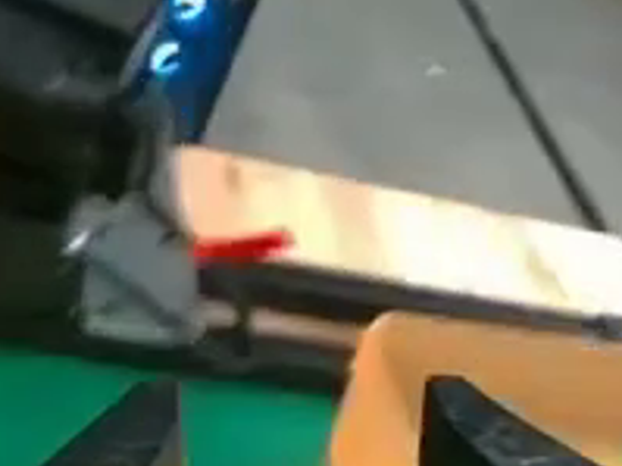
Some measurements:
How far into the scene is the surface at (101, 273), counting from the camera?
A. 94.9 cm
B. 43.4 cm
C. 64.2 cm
B.
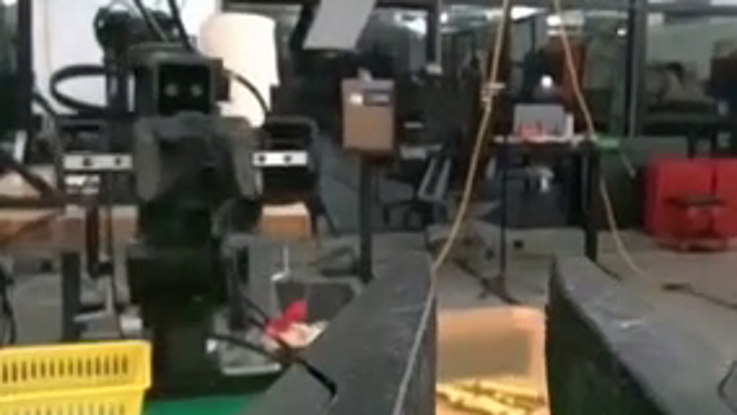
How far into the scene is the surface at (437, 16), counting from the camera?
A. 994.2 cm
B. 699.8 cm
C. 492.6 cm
C.
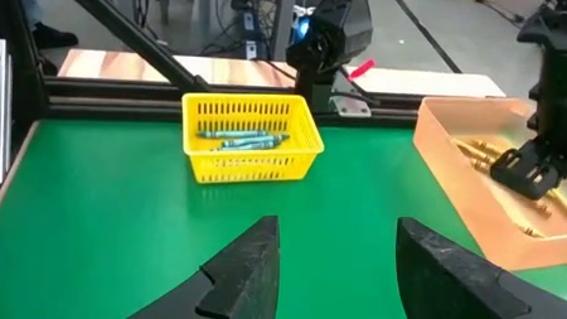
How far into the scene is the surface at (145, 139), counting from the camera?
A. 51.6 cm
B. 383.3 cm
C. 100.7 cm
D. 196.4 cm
A.
